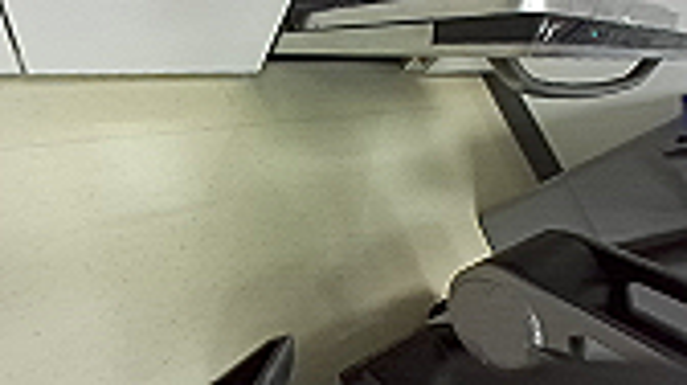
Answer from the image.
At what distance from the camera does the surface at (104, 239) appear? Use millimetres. about 744 mm
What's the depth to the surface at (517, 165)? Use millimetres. about 1544 mm
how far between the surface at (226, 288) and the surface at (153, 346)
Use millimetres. about 171 mm
